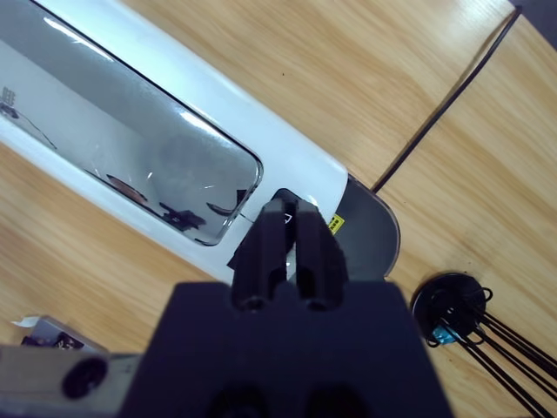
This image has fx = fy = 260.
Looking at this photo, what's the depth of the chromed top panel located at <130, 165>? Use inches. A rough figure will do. The camera is separated from the chromed top panel located at <130, 165> by 5 in.
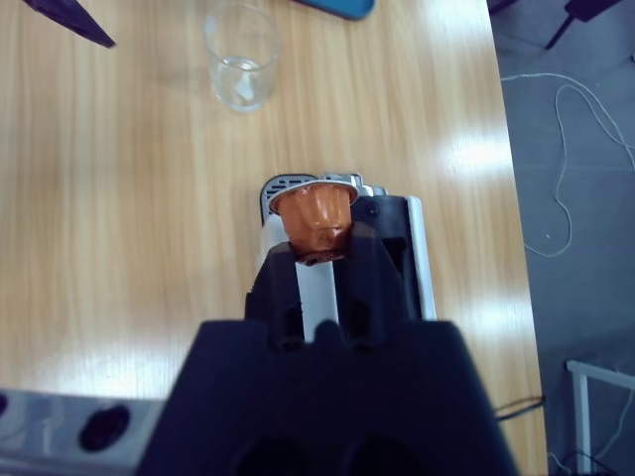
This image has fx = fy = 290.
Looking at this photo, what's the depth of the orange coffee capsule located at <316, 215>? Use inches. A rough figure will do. The camera is separated from the orange coffee capsule located at <316, 215> by 4 in.
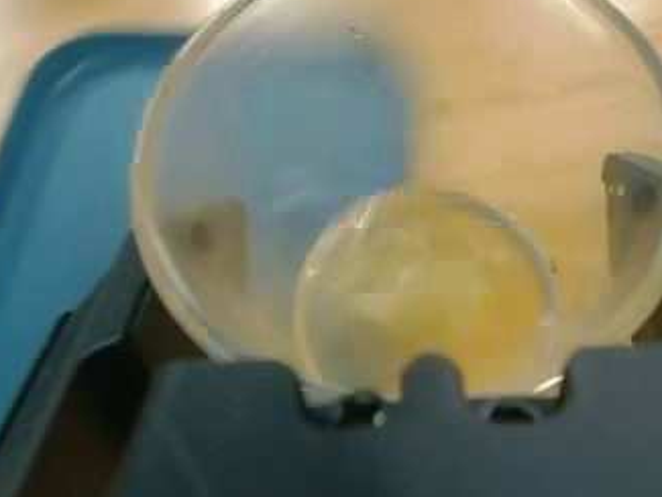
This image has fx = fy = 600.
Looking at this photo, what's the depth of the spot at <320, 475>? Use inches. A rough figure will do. The camera is separated from the spot at <320, 475> by 2 in.
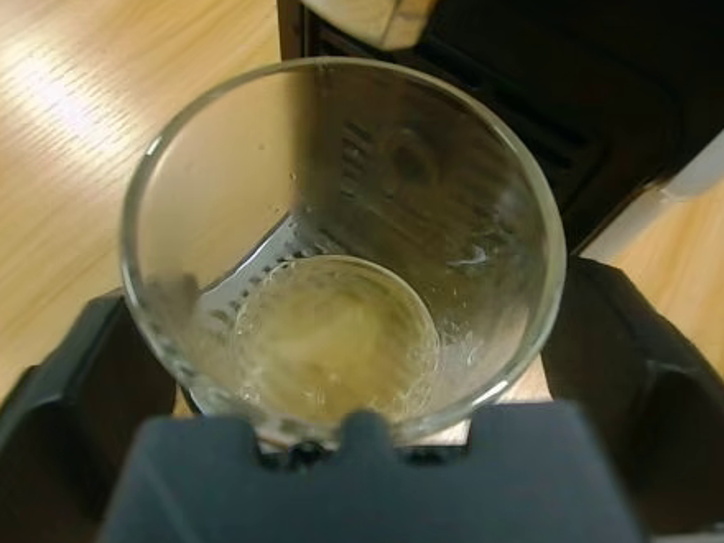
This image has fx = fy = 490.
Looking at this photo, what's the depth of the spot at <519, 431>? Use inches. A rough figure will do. The camera is separated from the spot at <519, 431> by 2 in.
